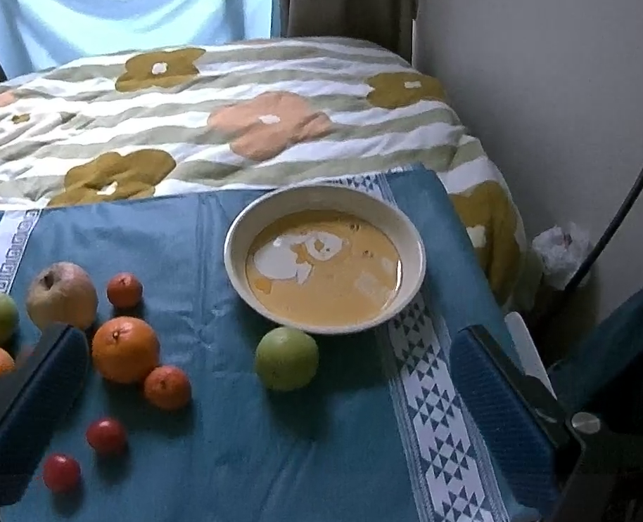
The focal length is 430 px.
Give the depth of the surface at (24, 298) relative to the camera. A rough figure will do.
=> The surface at (24, 298) is at a depth of 39 cm.
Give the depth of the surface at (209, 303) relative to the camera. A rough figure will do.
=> The surface at (209, 303) is at a depth of 42 cm.
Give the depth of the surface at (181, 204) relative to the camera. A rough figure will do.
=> The surface at (181, 204) is at a depth of 51 cm.
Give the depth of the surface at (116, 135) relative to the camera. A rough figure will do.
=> The surface at (116, 135) is at a depth of 92 cm.
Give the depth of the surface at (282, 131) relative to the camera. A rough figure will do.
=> The surface at (282, 131) is at a depth of 96 cm.
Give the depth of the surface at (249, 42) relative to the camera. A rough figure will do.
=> The surface at (249, 42) is at a depth of 126 cm.
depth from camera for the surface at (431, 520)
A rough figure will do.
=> The range from the camera to the surface at (431, 520) is 29 cm.
